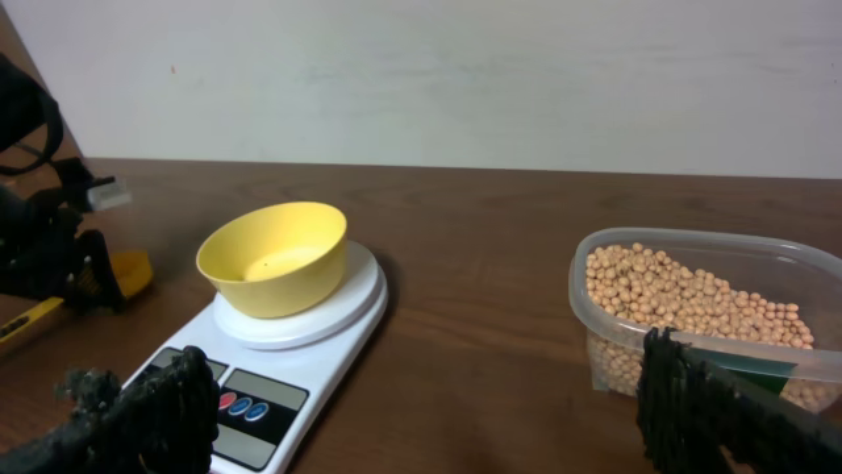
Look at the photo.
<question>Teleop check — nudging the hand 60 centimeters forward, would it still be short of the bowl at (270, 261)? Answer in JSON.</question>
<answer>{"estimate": false}</answer>
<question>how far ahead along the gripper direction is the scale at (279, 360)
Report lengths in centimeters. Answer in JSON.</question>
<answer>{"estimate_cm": 17.0}</answer>
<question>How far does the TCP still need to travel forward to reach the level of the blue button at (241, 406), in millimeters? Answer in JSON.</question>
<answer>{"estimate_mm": 135}</answer>
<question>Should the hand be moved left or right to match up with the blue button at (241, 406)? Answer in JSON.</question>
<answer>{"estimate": "left"}</answer>
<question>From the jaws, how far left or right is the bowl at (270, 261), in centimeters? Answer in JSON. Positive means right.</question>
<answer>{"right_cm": -13.2}</answer>
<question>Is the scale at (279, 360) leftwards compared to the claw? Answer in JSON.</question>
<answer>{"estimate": true}</answer>
